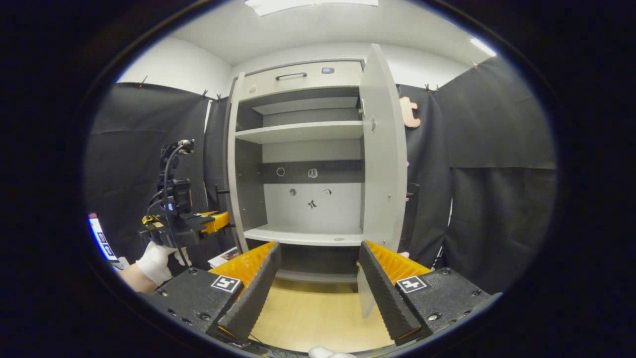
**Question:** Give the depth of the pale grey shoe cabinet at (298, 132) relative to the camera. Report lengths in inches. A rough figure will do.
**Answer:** around 21 inches

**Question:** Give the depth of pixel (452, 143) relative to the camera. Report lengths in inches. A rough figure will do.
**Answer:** around 32 inches

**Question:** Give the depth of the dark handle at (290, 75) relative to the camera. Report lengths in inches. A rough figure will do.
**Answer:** around 18 inches

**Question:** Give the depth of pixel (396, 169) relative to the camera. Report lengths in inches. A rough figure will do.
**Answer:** around 9 inches

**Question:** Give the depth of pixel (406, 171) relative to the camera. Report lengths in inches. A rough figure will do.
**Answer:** around 8 inches

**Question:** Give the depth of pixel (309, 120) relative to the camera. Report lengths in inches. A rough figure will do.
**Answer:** around 29 inches

